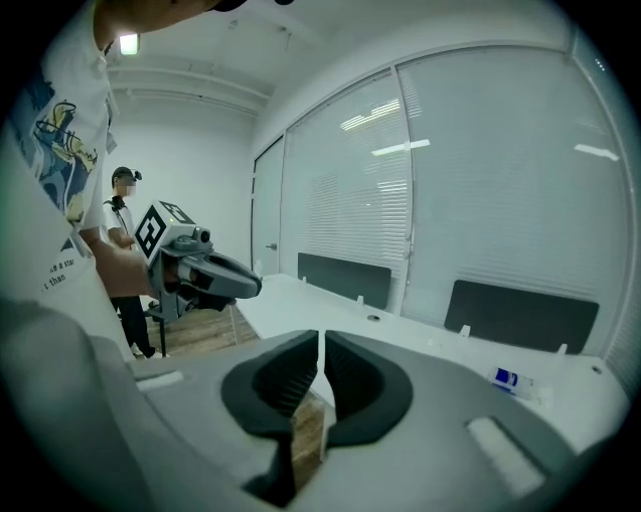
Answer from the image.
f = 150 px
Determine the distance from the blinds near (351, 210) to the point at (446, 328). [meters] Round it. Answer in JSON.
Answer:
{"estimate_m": 0.83}
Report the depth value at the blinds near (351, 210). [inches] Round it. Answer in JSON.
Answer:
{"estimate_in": 37}
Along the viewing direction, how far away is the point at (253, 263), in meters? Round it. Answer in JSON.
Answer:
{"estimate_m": 2.16}
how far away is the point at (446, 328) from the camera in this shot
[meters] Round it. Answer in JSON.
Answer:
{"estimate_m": 0.54}
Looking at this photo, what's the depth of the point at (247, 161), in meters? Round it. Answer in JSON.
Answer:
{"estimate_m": 2.14}
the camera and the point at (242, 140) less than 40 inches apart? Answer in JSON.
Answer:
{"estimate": false}
